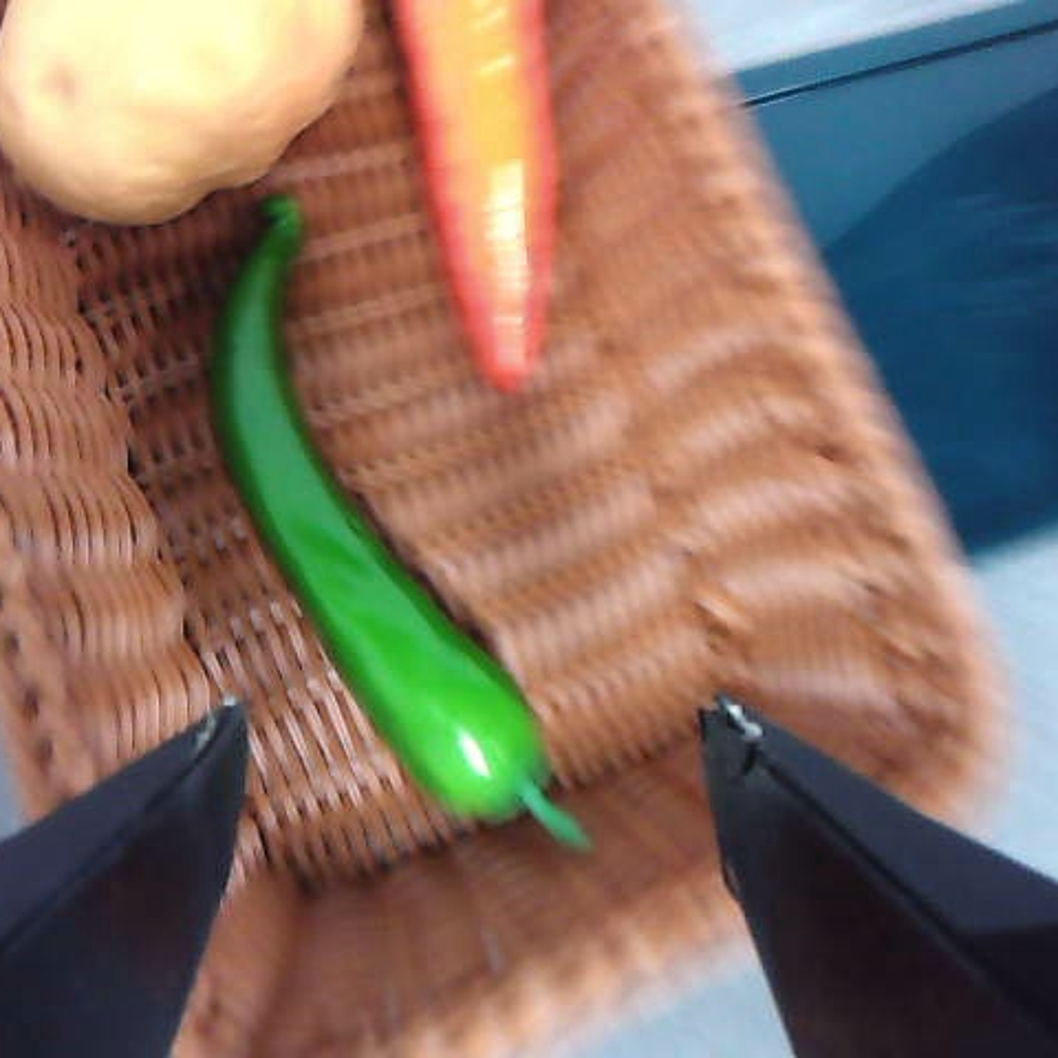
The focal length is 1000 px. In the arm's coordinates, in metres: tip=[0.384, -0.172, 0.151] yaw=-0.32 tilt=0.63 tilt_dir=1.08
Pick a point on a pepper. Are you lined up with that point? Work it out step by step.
Pepper: at (450, 710)
Going straight down, the gripper lands at: (430, 761)
Gap right in the picture ≈ 0.005 m
Gap up in the picture ≈ 0.010 m
Picture right, in the arm's axes = (cos(yaw), sin(yaw)) = (cos(-0.32), sin(-0.32)) = (0.949, -0.315)
Picture up, in the arm's axes = (-sin(yaw), cos(yaw)) = (0.315, 0.949)
Move = gap right × picture right + gap up × picture up = 0.005 × (0.949, -0.315) + 0.010 × (0.315, 0.949) = (0.008, 0.008) m
Target = tip + move = (0.384, -0.172) + (0.008, 0.008) = (0.392, -0.164) m
Length of the move = √(0.008² + 0.008²) = 0.011 m
Lined up (within 0.02 m)? 0.011 < 0.02, so yes
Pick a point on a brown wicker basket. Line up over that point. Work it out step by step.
Brown wicker basket: at (695, 512)
Going straight down, the gripper lands at: (430, 761)
Gap right in the picture ≈ 0.072 m
Gap up in the picture ≈ 0.065 m
Picture right, in the arm's axes = (cos(yaw), sin(yaw)) = (cos(-0.32), sin(-0.32)) = (0.949, -0.315)
Picture up, in the arm's axes = (-sin(yaw), cos(yaw)) = (0.315, 0.949)
Move = gap right × picture right + gap up × picture up = 0.072 × (0.949, -0.315) + 0.065 × (0.315, 0.949) = (0.089, 0.039) m
Target = tip + move = (0.384, -0.172) + (0.089, 0.039) = (0.473, -0.133) m
Length of the move = √(0.089² + 0.039²) = 0.097 m
Already lined up (within 0.02 m)? 0.097 ≥ 0.02, so no
